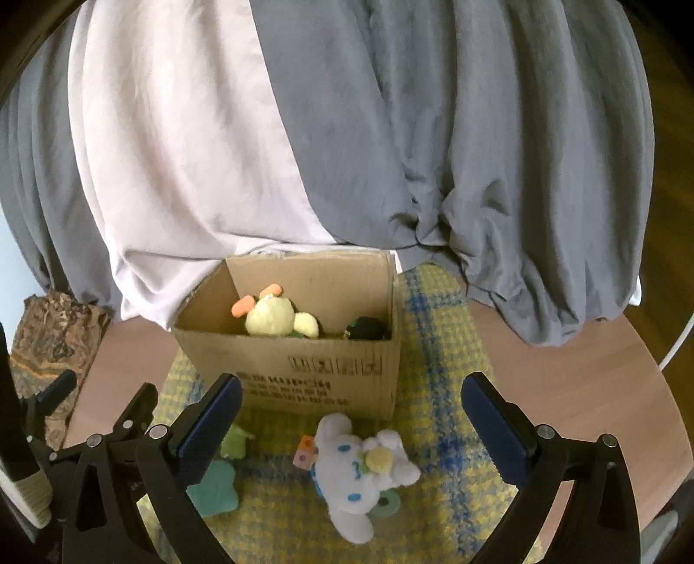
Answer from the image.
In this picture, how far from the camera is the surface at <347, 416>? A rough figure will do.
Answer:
28 centimetres
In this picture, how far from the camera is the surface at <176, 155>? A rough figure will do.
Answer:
34 centimetres
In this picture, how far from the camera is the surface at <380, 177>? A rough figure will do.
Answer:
37 centimetres
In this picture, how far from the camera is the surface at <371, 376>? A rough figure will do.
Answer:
23 centimetres
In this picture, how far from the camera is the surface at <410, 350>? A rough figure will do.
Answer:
38 centimetres
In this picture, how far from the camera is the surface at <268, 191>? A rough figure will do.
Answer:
43 centimetres
